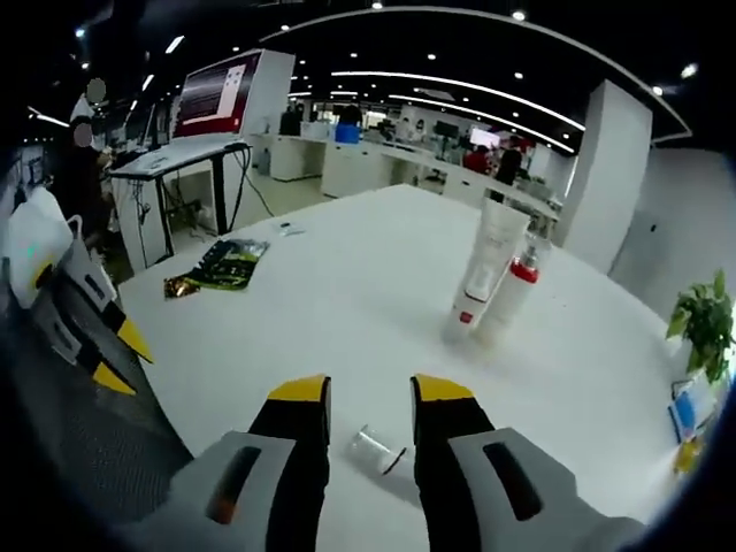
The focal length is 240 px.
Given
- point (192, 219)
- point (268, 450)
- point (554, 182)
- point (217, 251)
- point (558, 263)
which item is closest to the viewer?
point (268, 450)

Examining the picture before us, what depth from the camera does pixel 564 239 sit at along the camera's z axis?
6.500 ft

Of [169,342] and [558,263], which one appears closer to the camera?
[169,342]

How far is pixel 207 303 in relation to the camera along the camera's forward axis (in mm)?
279

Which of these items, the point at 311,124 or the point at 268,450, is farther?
the point at 311,124

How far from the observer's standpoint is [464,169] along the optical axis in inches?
112.08

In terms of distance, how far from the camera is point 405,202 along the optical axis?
0.82 m

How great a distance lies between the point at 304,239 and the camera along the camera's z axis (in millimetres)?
471

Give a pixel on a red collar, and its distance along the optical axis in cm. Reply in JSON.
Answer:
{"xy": [524, 273], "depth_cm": 24.1}

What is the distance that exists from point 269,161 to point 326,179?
4.429 ft

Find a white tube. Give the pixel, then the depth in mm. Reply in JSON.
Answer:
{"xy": [487, 268], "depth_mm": 267}

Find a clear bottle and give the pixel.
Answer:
(382, 453)

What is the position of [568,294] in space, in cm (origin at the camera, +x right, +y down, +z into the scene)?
(52.7, 6.3, 48.4)

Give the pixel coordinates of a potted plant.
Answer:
[704, 328]

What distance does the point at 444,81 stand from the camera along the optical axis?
3680 mm

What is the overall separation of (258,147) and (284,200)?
5.680 ft

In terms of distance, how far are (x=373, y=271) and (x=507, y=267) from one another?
223mm

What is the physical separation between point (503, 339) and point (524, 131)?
6316 mm

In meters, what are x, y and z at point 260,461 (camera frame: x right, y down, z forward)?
(-0.028, 0.049, 0.044)

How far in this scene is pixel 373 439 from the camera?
16.5 centimetres

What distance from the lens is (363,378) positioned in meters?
0.24
